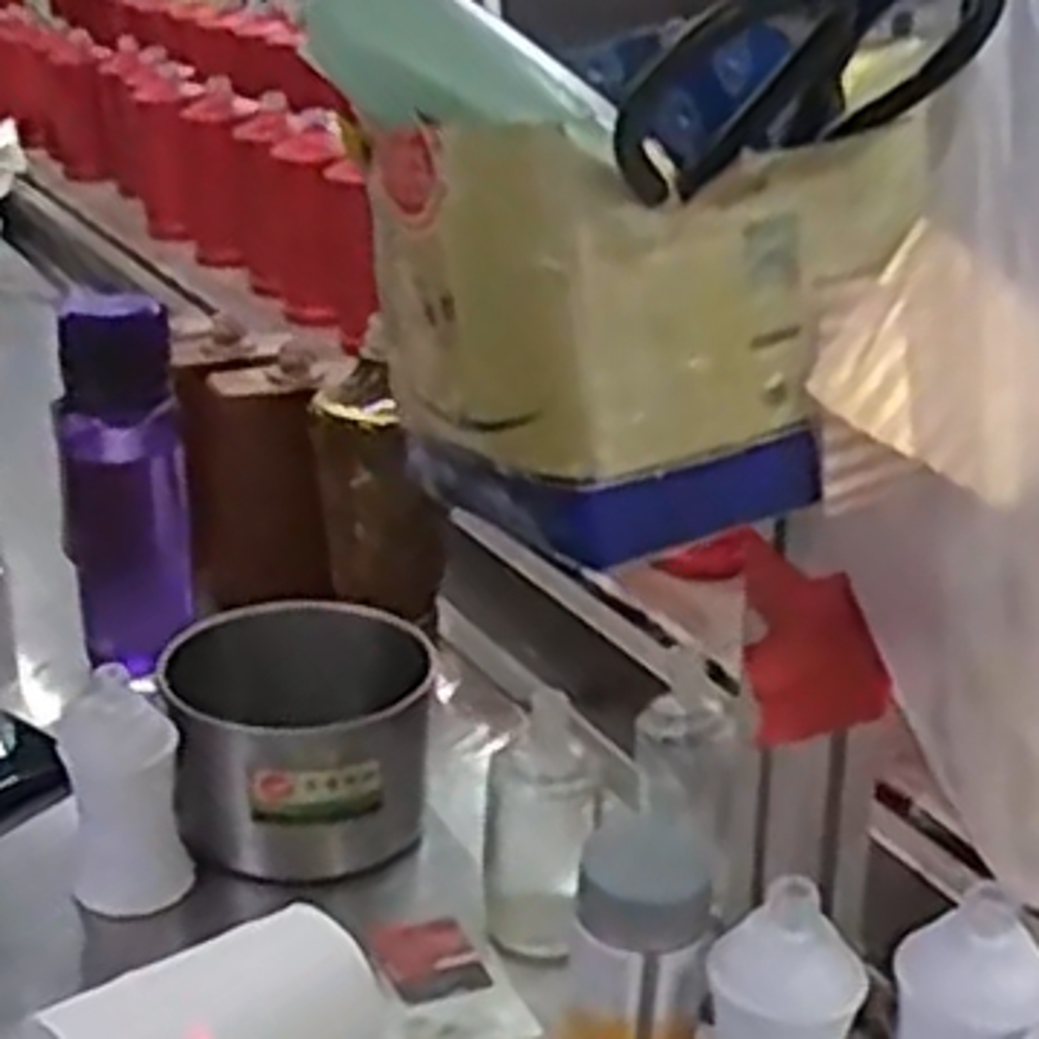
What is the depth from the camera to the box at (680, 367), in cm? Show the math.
Opposite edges: (366, 195), (924, 195)
Physical span across the view ≈ 18.0 cm
Span in pixels = 924 - 366 = 558 px
Focal length ≈ 1650 px
Depth = focal length · physical span / span in pixels = 1650 · 18.0 / 558 = 53.2 cm
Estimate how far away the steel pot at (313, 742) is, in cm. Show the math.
Opposite edges: (296, 601), (296, 885)
Physical span across the view ≈ 14.7 cm
Span in pixels = 885 - 601 = 284 px
Depth = focal length · physical span / span in pixels = 1650 · 14.7 / 284 = 85.4 cm
